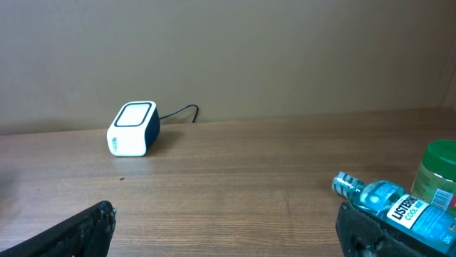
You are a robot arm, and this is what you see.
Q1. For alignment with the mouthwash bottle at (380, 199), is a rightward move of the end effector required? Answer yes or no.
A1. yes

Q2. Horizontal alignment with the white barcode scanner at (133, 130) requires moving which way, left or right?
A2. left

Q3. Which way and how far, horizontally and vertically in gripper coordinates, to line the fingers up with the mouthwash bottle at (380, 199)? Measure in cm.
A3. right: 18.6 centimetres, down: 12.2 centimetres

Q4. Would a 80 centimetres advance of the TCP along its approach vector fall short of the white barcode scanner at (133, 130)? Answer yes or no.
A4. no

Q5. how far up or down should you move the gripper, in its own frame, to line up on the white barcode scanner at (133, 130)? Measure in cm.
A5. down: 13.7 centimetres

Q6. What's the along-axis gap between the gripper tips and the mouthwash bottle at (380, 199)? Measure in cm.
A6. ~14.6 centimetres

